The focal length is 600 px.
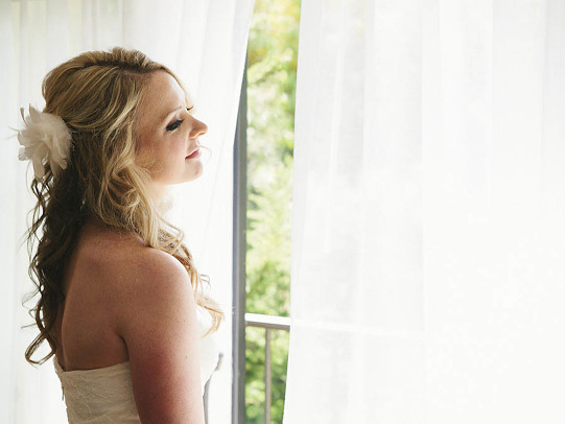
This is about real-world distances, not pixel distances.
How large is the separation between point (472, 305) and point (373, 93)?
2.10ft

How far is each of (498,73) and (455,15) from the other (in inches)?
7.9

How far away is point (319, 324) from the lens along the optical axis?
175cm

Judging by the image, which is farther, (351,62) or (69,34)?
(69,34)

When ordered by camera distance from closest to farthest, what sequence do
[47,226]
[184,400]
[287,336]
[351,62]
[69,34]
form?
[184,400], [47,226], [351,62], [69,34], [287,336]

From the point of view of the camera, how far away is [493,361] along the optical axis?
1534mm

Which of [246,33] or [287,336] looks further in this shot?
[287,336]

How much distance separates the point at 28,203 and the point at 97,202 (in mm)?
1161

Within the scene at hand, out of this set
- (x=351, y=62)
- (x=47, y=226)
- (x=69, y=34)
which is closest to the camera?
(x=47, y=226)

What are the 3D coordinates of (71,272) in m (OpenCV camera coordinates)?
(-0.47, 0.13, 1.37)

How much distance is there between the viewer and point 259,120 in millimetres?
6872

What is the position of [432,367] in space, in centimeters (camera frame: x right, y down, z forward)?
(41, 42, 159)

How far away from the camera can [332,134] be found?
173cm

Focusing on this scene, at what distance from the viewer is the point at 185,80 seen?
1.96 m

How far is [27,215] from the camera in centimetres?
220

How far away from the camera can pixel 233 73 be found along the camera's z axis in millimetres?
1892

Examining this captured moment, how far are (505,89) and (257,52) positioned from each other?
555 cm

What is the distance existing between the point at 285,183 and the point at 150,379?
5.75 m

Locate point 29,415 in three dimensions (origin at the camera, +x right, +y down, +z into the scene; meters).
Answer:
(-0.99, 0.80, 2.41)

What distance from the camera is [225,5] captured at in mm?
1878

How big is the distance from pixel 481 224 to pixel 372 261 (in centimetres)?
32

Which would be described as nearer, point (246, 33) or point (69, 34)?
point (246, 33)

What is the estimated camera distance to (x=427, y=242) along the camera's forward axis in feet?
5.24
